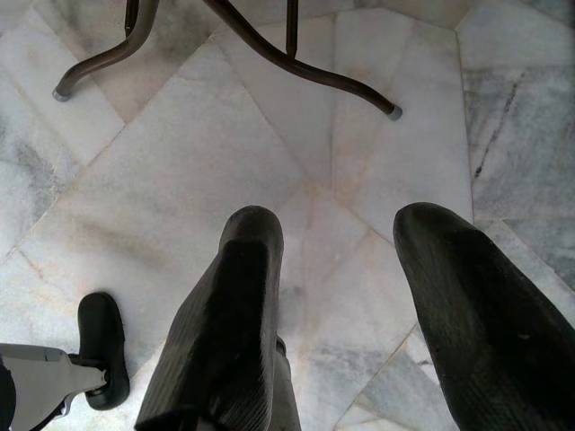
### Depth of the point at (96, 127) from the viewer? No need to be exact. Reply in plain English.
Roughly 26 in.

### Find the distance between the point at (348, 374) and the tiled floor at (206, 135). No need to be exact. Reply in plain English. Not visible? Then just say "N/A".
20 in

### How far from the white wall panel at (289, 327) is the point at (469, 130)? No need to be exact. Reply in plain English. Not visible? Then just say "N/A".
N/A

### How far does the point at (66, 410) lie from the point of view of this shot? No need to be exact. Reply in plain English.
Looks like 18 in.

